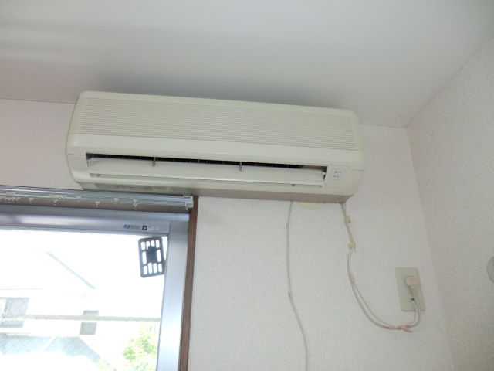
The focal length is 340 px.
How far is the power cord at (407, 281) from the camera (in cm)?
97.9
